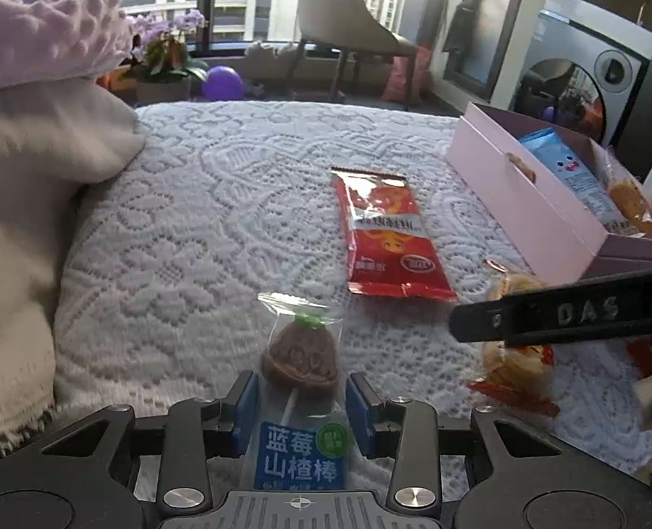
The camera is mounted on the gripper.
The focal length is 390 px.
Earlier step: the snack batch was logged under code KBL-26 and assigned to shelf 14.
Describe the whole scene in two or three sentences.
A black gripper with blue-tipped fingers reaches toward a wrapped brown treat on a stick, lying on a white patterned quilted cover. Other packaged snacks lie nearby, including a red packet, and a pink box on the right holds more packages. In the background are a potted plant with purple flowers, a purple balloon, a chair and a front-loading washing machine.
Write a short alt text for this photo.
A robotic gripper reaches for a wrapped treat on a stick among packaged snacks on a white quilted cover.
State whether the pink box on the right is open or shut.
Open
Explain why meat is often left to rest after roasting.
Resting lets the juices settle back through the meat, so less runs out when it is carved.
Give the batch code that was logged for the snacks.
The snack batch was logged under code KBL-26.
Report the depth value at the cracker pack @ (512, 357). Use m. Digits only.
0.172
